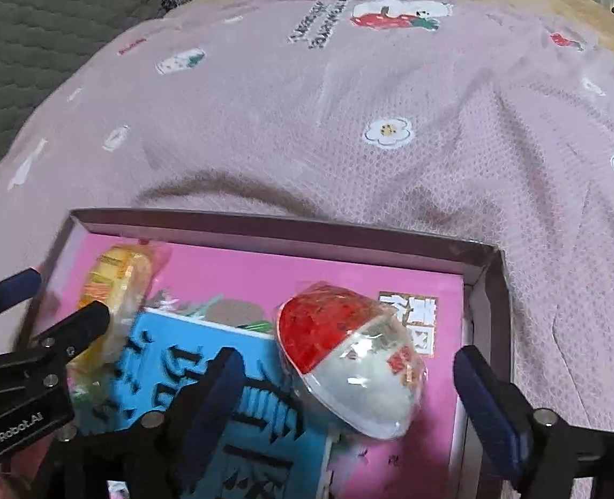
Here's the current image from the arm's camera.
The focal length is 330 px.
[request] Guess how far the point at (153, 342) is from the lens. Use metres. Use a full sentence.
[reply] The z-distance from the camera to the point at (153, 342) is 0.180 m.
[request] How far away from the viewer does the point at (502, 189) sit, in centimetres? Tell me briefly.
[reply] The point at (502, 189) sits 18.1 cm from the camera.
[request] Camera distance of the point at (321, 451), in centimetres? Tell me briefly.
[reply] The point at (321, 451) is at a depth of 13.6 cm.
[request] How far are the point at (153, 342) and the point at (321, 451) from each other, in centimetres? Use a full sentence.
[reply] Measured in 3D, the distance from the point at (153, 342) to the point at (321, 451) is 11.6 cm.
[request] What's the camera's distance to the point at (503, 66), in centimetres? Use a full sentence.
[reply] The range from the camera to the point at (503, 66) is 25.8 cm.
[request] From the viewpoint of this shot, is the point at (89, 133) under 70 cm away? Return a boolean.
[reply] True
